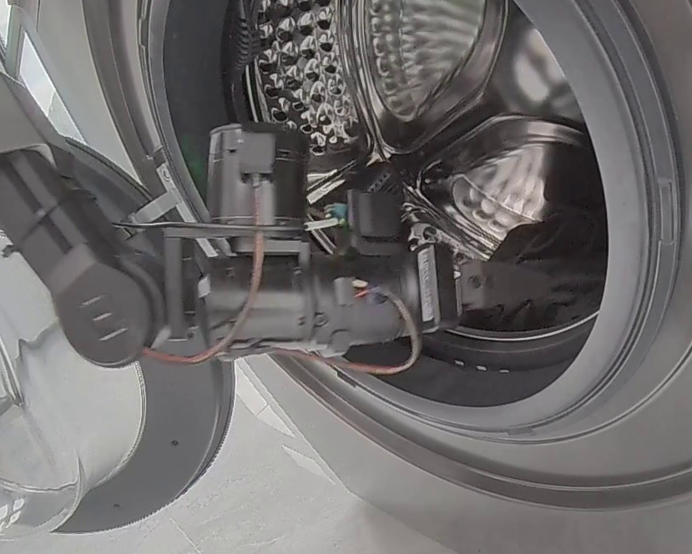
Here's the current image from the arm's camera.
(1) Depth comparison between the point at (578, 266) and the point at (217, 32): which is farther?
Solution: point at (578, 266)
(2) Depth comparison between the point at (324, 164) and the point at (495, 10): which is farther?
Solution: point at (324, 164)
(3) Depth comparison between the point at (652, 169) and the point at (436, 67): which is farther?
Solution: point at (436, 67)
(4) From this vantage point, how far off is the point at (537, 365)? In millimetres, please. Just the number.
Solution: 241
